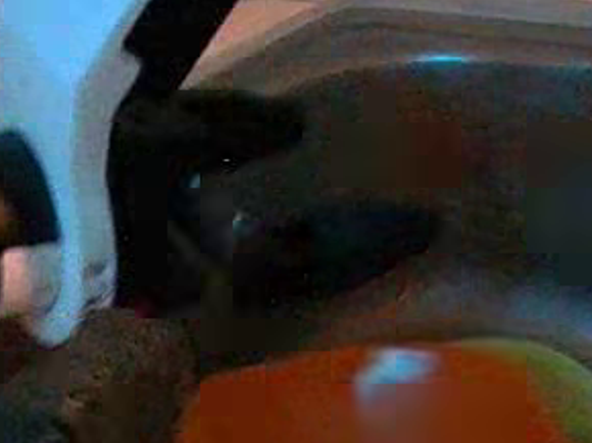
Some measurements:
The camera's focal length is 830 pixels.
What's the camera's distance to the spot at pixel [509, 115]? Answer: about 444 mm
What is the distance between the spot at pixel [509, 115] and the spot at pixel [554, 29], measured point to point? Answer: about 54 mm
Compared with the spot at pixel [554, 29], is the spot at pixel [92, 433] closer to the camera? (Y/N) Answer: Y
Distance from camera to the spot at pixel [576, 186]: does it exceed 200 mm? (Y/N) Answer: Y
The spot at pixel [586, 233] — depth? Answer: about 445 mm
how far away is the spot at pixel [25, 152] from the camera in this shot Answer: about 205 mm
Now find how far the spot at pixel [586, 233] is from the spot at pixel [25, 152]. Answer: about 330 mm
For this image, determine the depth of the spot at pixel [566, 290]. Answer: about 465 mm
